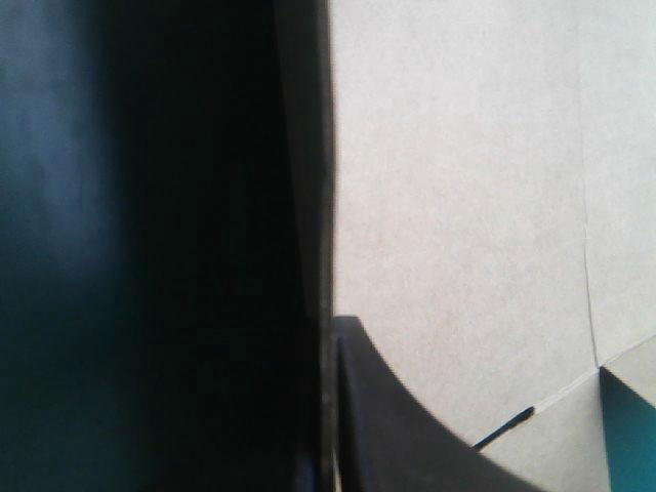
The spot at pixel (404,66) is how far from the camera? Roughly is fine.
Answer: Around 210 mm.
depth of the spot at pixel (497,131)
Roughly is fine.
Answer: I'd estimate 241 mm.
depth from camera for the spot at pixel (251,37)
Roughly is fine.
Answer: The depth is 170 mm.
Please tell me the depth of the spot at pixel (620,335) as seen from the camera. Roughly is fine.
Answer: Roughly 304 mm.
